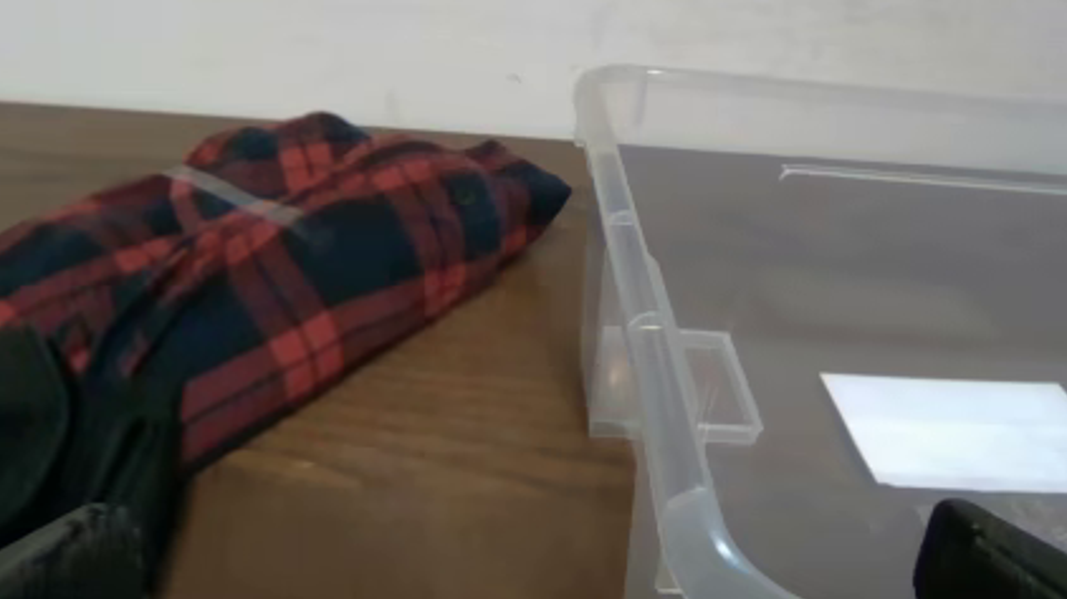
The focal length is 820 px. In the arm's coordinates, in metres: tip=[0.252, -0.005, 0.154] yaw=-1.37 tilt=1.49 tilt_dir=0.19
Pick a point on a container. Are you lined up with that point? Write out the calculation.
Container: at (850, 231)
Going straight down, the gripper lands: below the image
Gap right in the image ≈ 0.169 m
Gap up in the image ≈ 0.276 m
Image right, in the arm's axes = (cos(yaw), sin(yaw)) = (cos(-1.37), sin(-1.37)) = (0.199, -0.980)
Image up, in the arm's axes = (-sin(yaw), cos(yaw)) = (0.980, 0.199)
Move = gap right · image right + gap up · image up = 0.169 · (0.199, -0.980) + 0.276 · (0.980, 0.199) = (0.304, -0.111) m
Target = tip + move = (0.252, -0.005) + (0.304, -0.111) = (0.556, -0.116) m
Distance to move = √(0.304² + (-0.111)²) = 0.324 m
Lined up (within 0.02 m)? 0.324 ≥ 0.02, so no
